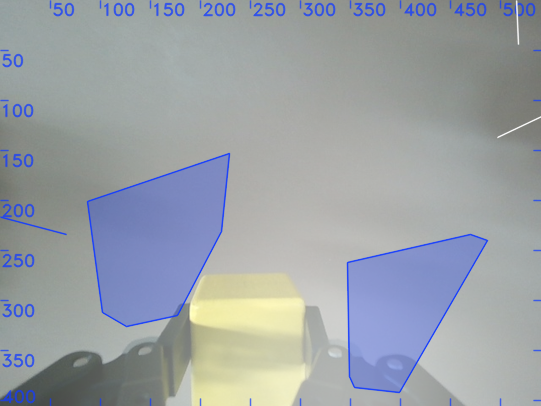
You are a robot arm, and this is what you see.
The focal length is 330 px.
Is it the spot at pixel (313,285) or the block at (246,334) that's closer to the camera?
block at (246,334)
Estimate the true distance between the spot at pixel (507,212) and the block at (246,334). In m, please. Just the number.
0.412
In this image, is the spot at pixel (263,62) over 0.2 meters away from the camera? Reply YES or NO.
YES
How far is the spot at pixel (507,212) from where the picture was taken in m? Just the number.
0.408
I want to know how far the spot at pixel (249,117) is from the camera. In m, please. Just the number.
0.414
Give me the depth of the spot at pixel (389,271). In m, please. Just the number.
0.443
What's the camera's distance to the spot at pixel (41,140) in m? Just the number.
0.450
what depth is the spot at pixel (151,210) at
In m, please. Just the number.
0.457
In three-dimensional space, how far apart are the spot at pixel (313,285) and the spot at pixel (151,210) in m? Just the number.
0.250
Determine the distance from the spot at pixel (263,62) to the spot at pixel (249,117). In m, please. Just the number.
0.068
